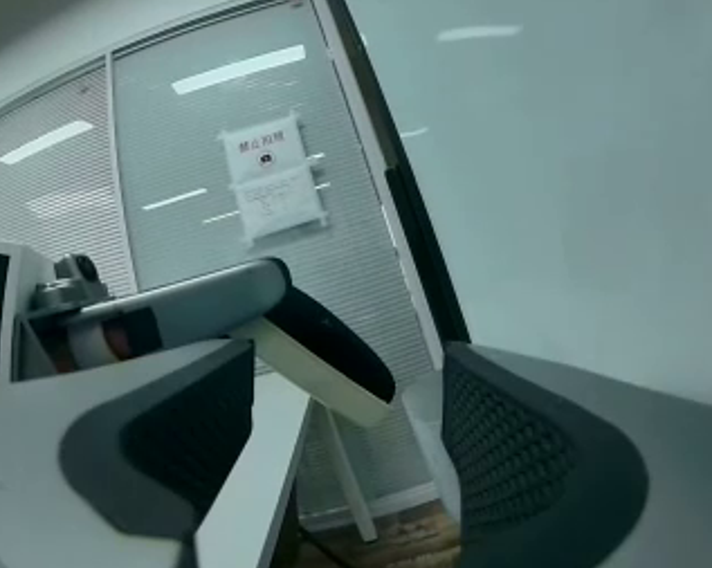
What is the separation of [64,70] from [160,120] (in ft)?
2.311

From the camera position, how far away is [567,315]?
5.92 inches

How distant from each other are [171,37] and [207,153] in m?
0.656

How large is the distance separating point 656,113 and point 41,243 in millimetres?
1948

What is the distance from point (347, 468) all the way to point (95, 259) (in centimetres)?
130.6

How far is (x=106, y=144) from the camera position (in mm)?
1216

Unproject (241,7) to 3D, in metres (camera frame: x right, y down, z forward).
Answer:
(-0.537, -1.232, 1.162)

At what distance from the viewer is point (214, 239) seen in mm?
1267

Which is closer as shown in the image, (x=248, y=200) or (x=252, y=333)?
(x=252, y=333)

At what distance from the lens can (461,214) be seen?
8.43 inches

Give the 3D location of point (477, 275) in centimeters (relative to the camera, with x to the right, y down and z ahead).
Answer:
(8.1, -0.4, 22.3)

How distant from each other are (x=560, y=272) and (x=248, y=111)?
4.569 ft

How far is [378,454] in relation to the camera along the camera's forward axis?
1.374 meters

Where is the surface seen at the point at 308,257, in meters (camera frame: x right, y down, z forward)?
(-0.179, -0.098, 1.288)

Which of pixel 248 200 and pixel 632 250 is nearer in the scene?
pixel 632 250

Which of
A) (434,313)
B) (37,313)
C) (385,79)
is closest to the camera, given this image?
(37,313)

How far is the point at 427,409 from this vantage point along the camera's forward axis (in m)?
0.205

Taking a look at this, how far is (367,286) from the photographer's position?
1.307m

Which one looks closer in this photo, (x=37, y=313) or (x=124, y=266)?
(x=37, y=313)

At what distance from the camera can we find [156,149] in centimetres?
122.3

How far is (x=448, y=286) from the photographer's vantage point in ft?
0.906

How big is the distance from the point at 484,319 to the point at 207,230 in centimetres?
124.5

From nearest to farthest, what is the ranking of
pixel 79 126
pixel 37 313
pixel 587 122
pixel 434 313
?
pixel 587 122 → pixel 37 313 → pixel 434 313 → pixel 79 126
